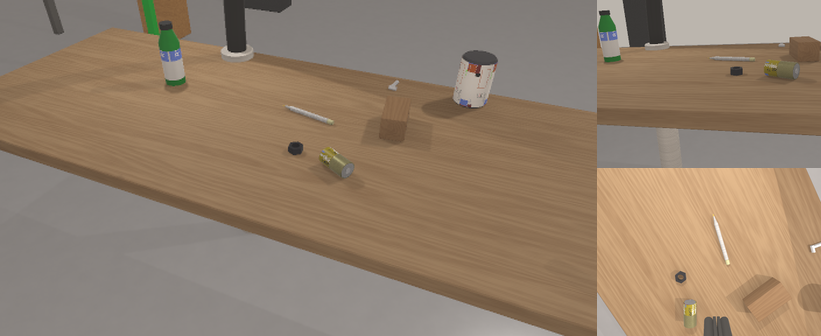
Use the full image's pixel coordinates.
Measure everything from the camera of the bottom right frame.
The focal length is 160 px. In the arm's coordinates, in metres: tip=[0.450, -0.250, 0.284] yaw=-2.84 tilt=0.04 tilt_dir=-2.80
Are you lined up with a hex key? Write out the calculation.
Hex key: pixel (814, 246)
Going straight down, the gripper lands at: (705, 260)
Error right in the picture: about 0.284 m
Error up in the picture: about 0.032 m
Picture right, in the arm's axes = (cos(yaw), sin(yaw)) = (cos(-2.84), sin(-2.84)) = (-0.955, -0.297)
Picture up, in the arm's axes = (-sin(yaw), cos(yaw)) = (0.297, -0.955)
Move = error right * picture right + error up * picture up = 0.284 * (-0.955, -0.297) + 0.032 * (0.297, -0.955) = (-0.262, -0.115) m
Target = tip + move = (0.450, -0.250) + (-0.262, -0.115) = (0.188, -0.365) m
Length of the move = sqrt((-0.262)^2 + (-0.115)^2) = 0.286 m
Lined up (within 0.02 m)? 0.286 >= 0.02, so no
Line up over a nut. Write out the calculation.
Nut: pixel (678, 279)
Going straight down, the gripper lands at: (705, 260)
Error right in the picture: about -0.069 m
Error up in the picture: about -0.047 m
Picture right, in the arm's axes = (cos(yaw), sin(yaw)) = (cos(-2.84), sin(-2.84)) = (-0.955, -0.297)
Picture up, in the arm's axes = (-sin(yaw), cos(yaw)) = (0.297, -0.955)
Move = error right * picture right + error up * picture up = -0.069 * (-0.955, -0.297) + (-0.047) * (0.297, -0.955) = (0.052, 0.065) m
Target = tip + move = (0.450, -0.250) + (0.052, 0.065) = (0.502, -0.185) m
Length of the move = sqrt(0.052^2 + 0.065^2) = 0.083 m
Already lined up (within 0.02 m)? 0.083 >= 0.02, so no
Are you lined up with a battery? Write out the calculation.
Battery: pixel (689, 313)
Going straight down, the gripper lands at: (705, 260)
Error right in the picture: about -0.040 m
Error up in the picture: about -0.127 m
Picture right, in the arm's axes = (cos(yaw), sin(yaw)) = (cos(-2.84), sin(-2.84)) = (-0.955, -0.297)
Picture up, in the arm's axes = (-sin(yaw), cos(yaw)) = (0.297, -0.955)
Move = error right * picture right + error up * picture up = -0.040 * (-0.955, -0.297) + (-0.127) * (0.297, -0.955) = (0.000, 0.133) m
Target = tip + move = (0.450, -0.250) + (0.000, 0.133) = (0.450, -0.117) m
Length of the move = sqrt(0.000^2 + 0.133^2) = 0.133 m
Lined up (within 0.02 m)? 0.133 >= 0.02, so no
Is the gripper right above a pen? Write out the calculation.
Pen: pixel (721, 241)
Going straight down, the gripper lands at: (705, 260)
Error right in the picture: about 0.040 m
Error up in the picture: about 0.049 m
Picture right, in the arm's axes = (cos(yaw), sin(yaw)) = (cos(-2.84), sin(-2.84)) = (-0.955, -0.297)
Picture up, in the arm's axes = (-sin(yaw), cos(yaw)) = (0.297, -0.955)
Move = error right * picture right + error up * picture up = 0.040 * (-0.955, -0.297) + 0.049 * (0.297, -0.955) = (-0.024, -0.059) m
Target = tip + move = (0.450, -0.250) + (-0.024, -0.059) = (0.426, -0.309) m
Length of the move = sqrt((-0.024)^2 + (-0.059)^2) = 0.064 m
Lined up (within 0.02 m)? 0.064 >= 0.02, so no
